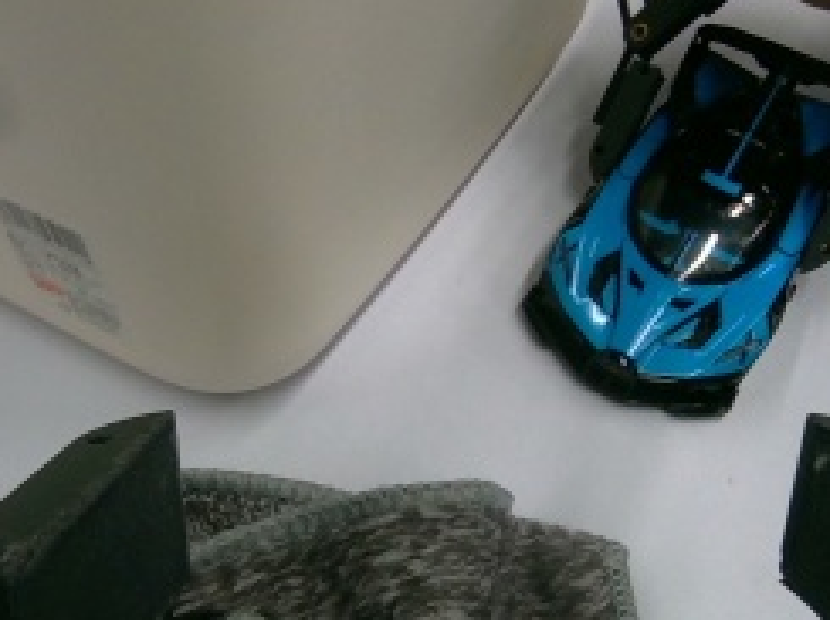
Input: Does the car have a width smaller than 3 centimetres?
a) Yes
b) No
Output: b
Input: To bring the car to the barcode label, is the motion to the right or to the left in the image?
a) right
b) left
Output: b
